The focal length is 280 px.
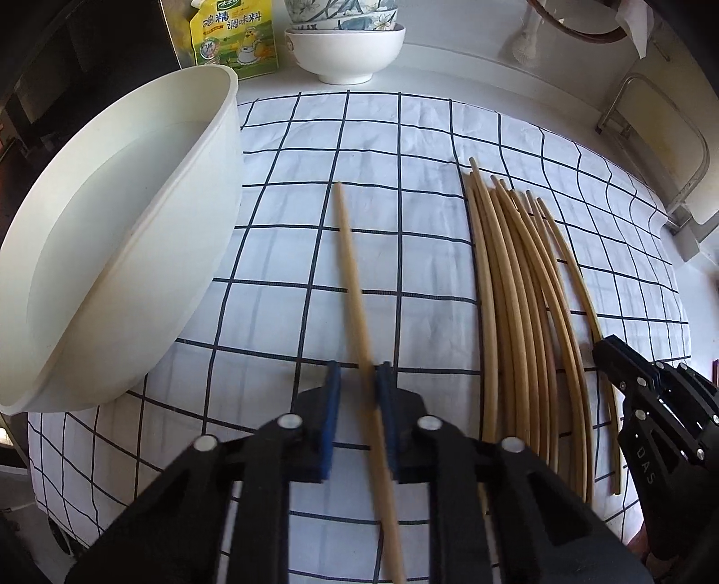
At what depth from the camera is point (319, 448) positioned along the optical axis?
7.0cm

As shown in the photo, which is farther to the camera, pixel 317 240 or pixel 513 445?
pixel 317 240

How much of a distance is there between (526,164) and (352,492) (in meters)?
0.28

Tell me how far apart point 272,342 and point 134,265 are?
78 mm

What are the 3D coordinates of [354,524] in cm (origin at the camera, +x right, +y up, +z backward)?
(-0.2, -10.5, -9.8)

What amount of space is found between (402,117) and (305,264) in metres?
0.16

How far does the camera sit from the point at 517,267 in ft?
0.48

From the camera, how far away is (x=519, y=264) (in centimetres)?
15.0

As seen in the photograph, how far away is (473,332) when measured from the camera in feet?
0.45

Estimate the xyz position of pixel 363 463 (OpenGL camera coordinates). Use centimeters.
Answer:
(0.2, -7.4, -11.1)

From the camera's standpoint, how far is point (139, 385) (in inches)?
4.69

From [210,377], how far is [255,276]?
6.1cm

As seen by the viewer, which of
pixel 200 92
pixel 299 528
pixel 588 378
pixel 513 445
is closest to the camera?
pixel 513 445

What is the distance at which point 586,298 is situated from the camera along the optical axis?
0.465 feet

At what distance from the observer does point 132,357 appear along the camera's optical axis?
89 millimetres

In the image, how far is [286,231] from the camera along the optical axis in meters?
0.16

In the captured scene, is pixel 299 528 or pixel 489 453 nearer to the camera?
pixel 489 453

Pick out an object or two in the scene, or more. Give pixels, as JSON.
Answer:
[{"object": "big white basin", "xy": [112, 251]}]
